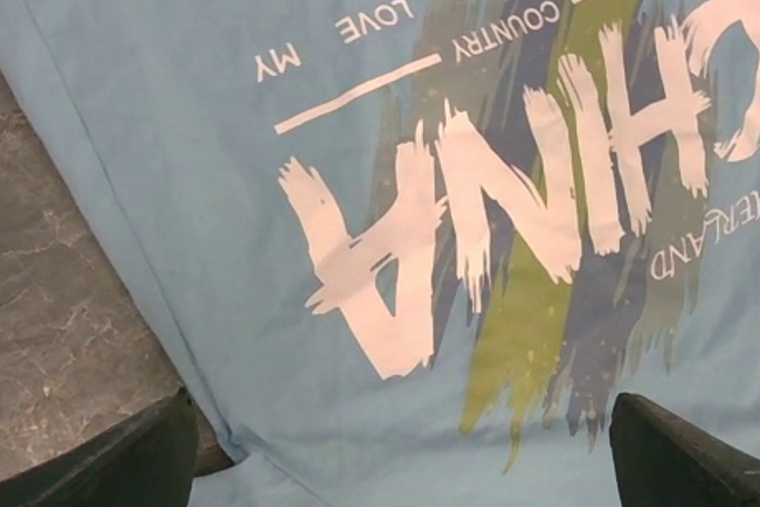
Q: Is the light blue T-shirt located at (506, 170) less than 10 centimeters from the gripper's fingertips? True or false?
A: False.
